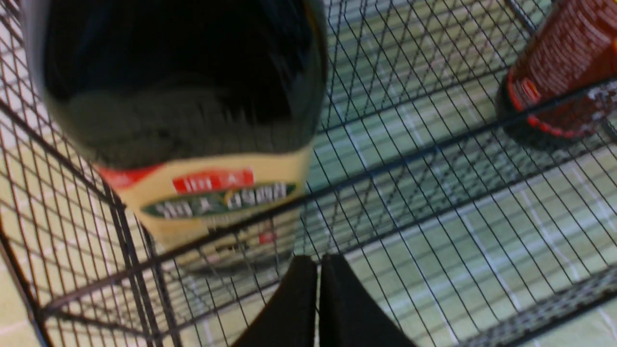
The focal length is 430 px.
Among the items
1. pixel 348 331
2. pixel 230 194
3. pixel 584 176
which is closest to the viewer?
pixel 348 331

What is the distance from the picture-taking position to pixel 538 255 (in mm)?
309

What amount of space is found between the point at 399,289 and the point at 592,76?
0.167 m

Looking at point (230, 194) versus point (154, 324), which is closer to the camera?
point (230, 194)

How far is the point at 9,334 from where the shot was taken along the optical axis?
27.0 centimetres

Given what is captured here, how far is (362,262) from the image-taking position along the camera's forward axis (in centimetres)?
29.7

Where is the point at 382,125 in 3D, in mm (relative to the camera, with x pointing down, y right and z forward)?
(-42, 56, 340)

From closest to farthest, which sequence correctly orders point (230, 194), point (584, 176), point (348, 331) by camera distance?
point (348, 331), point (230, 194), point (584, 176)

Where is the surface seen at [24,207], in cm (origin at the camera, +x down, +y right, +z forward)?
(2.0, -19.5, 29.8)

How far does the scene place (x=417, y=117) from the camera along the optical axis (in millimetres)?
346

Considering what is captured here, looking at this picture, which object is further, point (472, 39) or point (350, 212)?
point (472, 39)

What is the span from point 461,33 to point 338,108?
135 millimetres

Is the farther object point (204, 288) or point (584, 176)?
point (584, 176)

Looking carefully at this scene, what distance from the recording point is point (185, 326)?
27.4 cm

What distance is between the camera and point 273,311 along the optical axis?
85 millimetres

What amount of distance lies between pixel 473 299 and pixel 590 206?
0.124 m

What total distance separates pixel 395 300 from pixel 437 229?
0.197ft

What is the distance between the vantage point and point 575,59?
0.729 feet

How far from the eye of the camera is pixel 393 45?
1.217 ft

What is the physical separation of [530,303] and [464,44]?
21.6cm

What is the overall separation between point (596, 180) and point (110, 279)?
0.346 m

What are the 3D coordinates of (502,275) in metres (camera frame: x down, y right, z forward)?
(0.066, 0.132, 0.300)

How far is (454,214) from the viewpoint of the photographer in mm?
316
